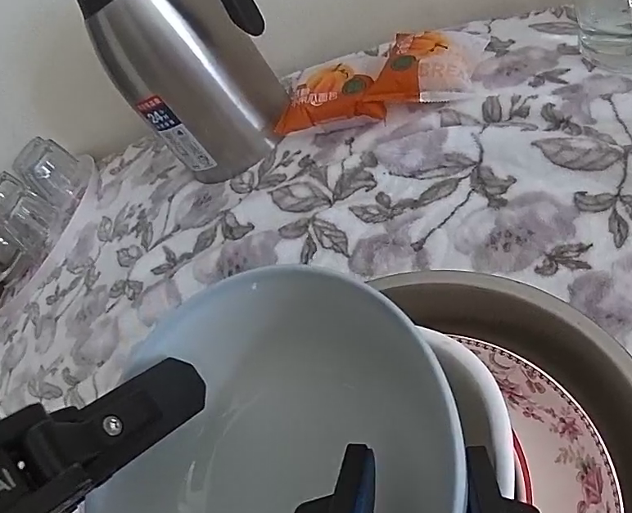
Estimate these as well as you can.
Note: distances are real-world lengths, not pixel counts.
Measure pixel (620, 466) to pixel (325, 367), straight line. Roughly is fine.
12 centimeters
Find the distance between pixel (42, 452) and the camera. Roughly is fine.
8 centimeters
Could you estimate how far pixel (325, 367) is from the camera? Roughly is fine.
14 centimeters
Distance, pixel (148, 277) to pixel (372, 209)? Roughly is fine.
23 centimeters
Depth check: which is nearer the camera, pixel (372, 209) or pixel (148, 277)?
Pixel (372, 209)
What distance separates pixel (162, 424) from the camera? Roughly is fine.
13 centimeters
closer to camera: pixel (28, 456) or pixel (620, 466)?
Pixel (28, 456)
How far is it from pixel (28, 456) over to pixel (162, 424)? Roughly is fine.
6 centimeters
